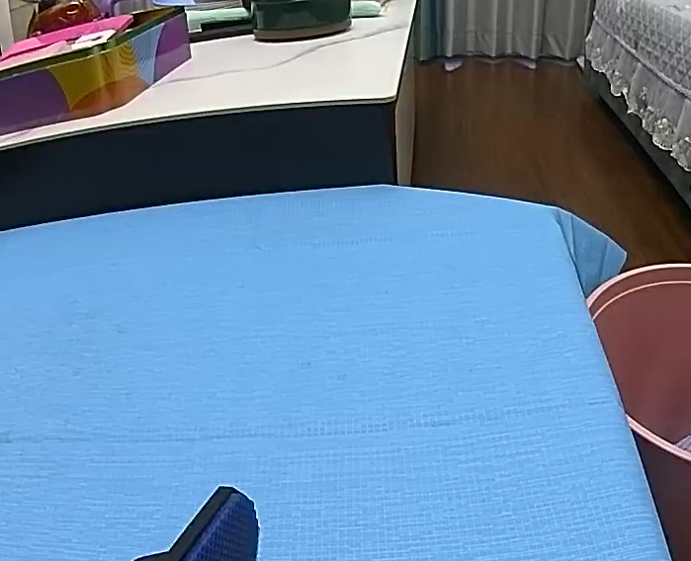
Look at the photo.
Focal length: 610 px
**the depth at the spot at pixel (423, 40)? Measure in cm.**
219.4 centimeters

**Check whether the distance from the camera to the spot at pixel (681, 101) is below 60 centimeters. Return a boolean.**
false

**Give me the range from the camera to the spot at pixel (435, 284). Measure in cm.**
44.2 centimeters

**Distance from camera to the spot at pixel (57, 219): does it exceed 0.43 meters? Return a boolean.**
true

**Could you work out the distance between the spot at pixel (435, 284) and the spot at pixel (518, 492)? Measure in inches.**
7.5 inches

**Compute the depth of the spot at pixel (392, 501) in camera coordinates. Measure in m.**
0.294 meters

